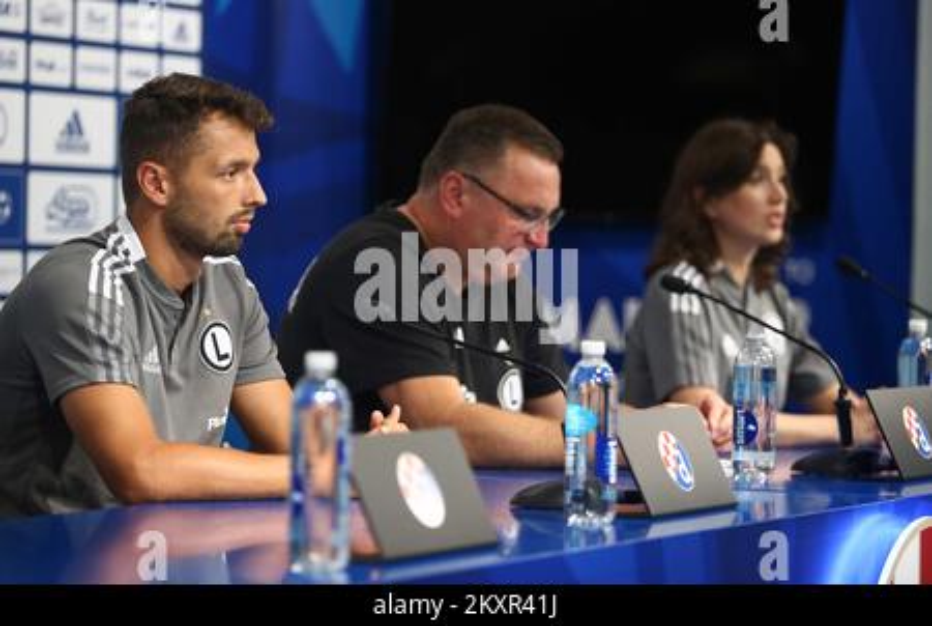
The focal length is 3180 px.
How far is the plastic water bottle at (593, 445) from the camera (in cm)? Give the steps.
Edge pixels: (590, 339), (589, 528)
True size ~ 25.8 cm
Apparent size = sqrt((590 - 589)**2 + (528 - 339)**2) = 189 px
Depth = focal length * true size / apparent size = 3180 * 25.8 / 189 = 434.1 cm
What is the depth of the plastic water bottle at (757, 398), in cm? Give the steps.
Edge pixels: (755, 329), (755, 486)
True size ~ 26.6 cm
Apparent size = 486 - 329 = 157 px
Depth = focal length * true size / apparent size = 3180 * 26.6 / 157 = 538.8 cm
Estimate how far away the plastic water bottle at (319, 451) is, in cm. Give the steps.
Edge pixels: (322, 350), (318, 579)
True size ~ 24.3 cm
Apparent size = sqrt((322 - 318)**2 + (579 - 350)**2) = 229 px
Depth = focal length * true size / apparent size = 3180 * 24.3 / 229 = 337.4 cm
